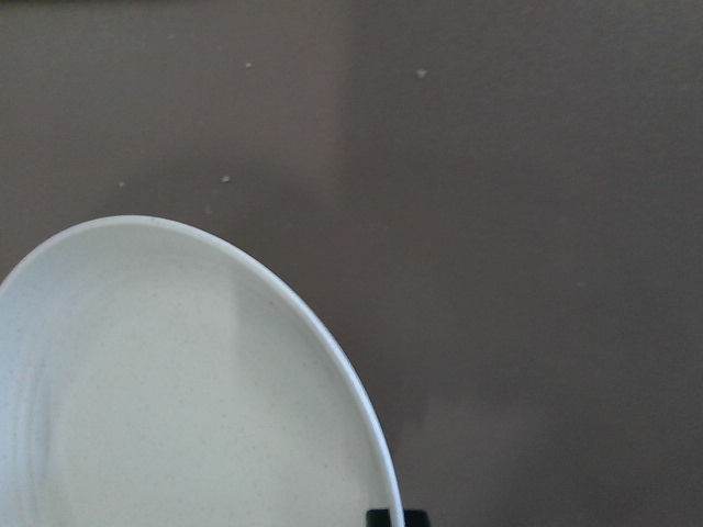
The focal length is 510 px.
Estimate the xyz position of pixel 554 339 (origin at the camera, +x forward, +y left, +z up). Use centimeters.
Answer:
(18.4, -7.3, -2.8)

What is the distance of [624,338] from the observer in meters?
0.18

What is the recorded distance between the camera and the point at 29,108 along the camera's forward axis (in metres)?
0.27

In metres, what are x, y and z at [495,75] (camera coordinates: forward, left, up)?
(0.190, -0.053, 0.070)

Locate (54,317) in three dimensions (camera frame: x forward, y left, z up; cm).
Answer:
(21.6, 12.7, -2.4)

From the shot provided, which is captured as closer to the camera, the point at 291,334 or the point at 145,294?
the point at 291,334

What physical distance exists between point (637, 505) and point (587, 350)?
5.5cm

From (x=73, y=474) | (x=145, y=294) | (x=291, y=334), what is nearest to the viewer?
(x=291, y=334)

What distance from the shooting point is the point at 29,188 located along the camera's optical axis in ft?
0.90

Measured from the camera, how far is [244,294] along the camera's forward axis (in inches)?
7.35

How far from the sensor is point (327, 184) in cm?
21.4

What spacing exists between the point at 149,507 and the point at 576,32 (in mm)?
247

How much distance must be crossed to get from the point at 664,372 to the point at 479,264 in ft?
0.23

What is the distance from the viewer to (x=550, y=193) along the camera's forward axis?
0.603 feet

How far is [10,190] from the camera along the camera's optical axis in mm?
278

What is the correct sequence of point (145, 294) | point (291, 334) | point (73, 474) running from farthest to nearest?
point (73, 474), point (145, 294), point (291, 334)

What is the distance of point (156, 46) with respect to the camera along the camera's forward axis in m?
0.24

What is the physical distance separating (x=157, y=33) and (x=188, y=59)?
0.076 feet

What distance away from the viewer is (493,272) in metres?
0.19

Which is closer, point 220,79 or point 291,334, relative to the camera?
point 291,334

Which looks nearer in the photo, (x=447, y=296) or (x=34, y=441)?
(x=447, y=296)

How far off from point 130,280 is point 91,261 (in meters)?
0.02

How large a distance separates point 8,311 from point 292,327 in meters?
0.13
